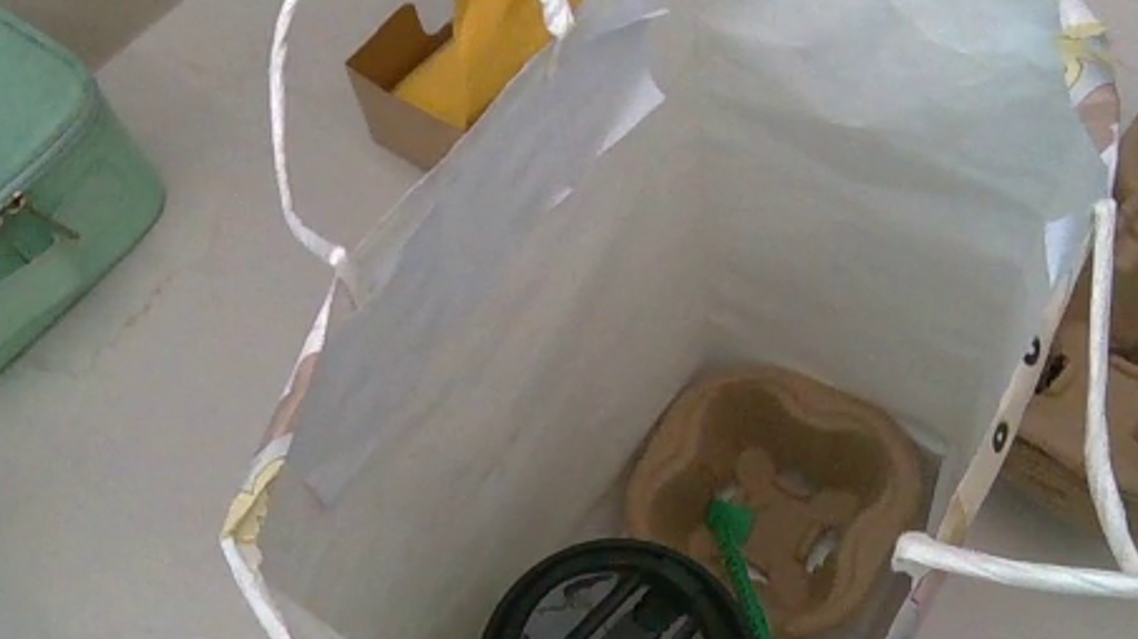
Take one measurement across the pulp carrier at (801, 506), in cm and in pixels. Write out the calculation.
Real span ~ 10.9 cm
Opposite edges: (668, 410), (887, 568)
Span in the image = sqrt((887 - 668)**2 + (568 - 410)**2) = 270 px
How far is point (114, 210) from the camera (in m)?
0.57
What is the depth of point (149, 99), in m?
0.66
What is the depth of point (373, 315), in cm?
21.8
